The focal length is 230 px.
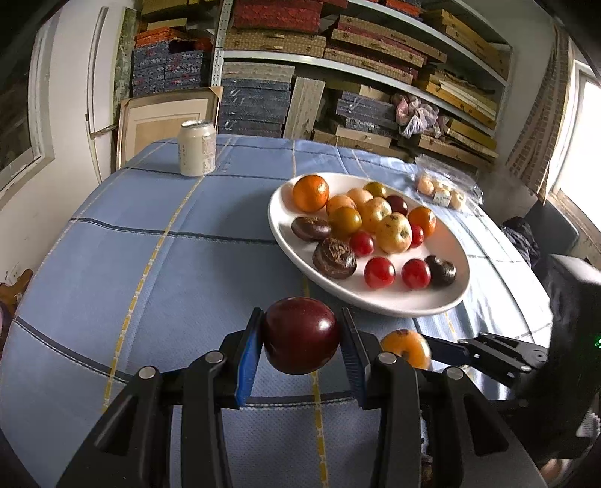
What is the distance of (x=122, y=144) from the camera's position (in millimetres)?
939

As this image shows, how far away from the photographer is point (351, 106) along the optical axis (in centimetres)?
107.8

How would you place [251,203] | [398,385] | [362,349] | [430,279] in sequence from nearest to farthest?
[398,385] < [362,349] < [430,279] < [251,203]

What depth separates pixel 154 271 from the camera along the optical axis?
19.2cm

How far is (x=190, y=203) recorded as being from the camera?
0.918 ft

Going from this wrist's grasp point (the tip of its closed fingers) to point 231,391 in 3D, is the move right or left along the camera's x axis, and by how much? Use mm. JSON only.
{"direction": "left", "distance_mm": 23}

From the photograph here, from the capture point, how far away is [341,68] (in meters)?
0.917

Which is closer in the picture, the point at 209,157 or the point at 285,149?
the point at 209,157

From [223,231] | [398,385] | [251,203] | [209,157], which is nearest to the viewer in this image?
[398,385]

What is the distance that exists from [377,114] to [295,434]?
143.2 centimetres

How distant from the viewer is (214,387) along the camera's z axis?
6.4cm

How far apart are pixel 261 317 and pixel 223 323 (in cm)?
7.8

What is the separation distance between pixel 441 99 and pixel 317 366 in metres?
1.554

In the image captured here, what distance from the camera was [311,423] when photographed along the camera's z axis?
12.6cm

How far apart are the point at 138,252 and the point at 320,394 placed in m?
0.222

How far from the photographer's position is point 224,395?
64 millimetres

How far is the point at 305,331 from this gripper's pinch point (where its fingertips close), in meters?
0.033

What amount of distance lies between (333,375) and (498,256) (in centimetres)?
42.0

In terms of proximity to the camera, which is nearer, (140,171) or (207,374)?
(207,374)

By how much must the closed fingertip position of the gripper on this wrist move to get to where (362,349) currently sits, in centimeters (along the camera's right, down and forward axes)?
(2.4, 0.3, -4.6)

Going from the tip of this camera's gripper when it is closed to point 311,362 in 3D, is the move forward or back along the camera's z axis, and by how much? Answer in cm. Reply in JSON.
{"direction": "back", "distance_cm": 3.1}

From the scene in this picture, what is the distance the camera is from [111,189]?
0.872ft

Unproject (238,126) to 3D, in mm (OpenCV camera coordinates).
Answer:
(-362, -737, 1136)

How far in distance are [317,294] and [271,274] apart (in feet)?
0.156

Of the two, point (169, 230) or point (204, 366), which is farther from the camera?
point (169, 230)

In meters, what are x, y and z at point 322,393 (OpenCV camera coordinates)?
(0.015, 0.099, 0.145)

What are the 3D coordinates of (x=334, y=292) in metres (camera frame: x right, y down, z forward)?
(0.025, 0.028, 0.174)
